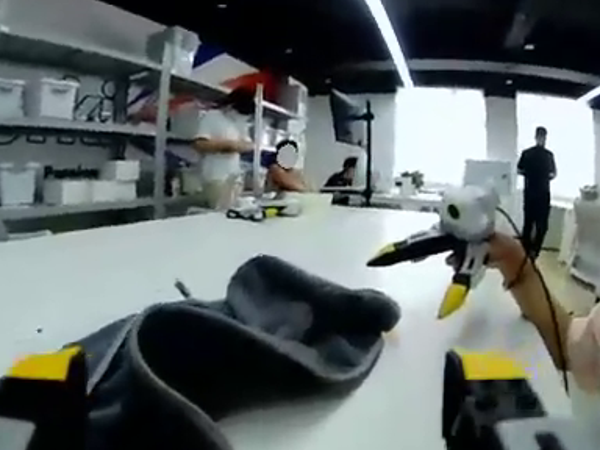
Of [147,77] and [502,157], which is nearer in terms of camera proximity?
[147,77]

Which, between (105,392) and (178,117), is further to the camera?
(178,117)

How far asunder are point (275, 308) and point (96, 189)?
2.16 metres

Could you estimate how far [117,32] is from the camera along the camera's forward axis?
7.962 feet

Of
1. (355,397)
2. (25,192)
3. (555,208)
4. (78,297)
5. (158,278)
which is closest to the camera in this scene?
(355,397)

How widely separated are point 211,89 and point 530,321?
3.32 meters

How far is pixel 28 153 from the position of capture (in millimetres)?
1850

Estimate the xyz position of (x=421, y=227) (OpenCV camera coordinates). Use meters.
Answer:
(0.491, 0.014, 1.272)

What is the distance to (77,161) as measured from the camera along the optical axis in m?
2.30

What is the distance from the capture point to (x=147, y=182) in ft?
9.13

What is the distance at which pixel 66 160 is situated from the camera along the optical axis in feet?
7.18

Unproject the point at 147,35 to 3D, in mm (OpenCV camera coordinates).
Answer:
(-1592, -2001, 2783)

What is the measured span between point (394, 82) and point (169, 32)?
444.5cm

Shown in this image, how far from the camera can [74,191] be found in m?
1.84

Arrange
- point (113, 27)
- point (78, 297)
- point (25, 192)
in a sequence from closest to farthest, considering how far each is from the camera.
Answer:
point (78, 297)
point (25, 192)
point (113, 27)

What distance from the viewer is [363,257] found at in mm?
803

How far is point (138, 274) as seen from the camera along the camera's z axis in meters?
0.57

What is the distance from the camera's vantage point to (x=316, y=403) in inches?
10.59

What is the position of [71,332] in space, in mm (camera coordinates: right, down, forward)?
(-285, 141, 326)

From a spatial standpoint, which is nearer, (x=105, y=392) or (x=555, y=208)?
(x=105, y=392)

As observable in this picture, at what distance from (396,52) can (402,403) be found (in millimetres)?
4258

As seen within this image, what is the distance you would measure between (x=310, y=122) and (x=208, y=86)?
3.55 m

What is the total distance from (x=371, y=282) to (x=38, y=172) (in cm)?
260.1
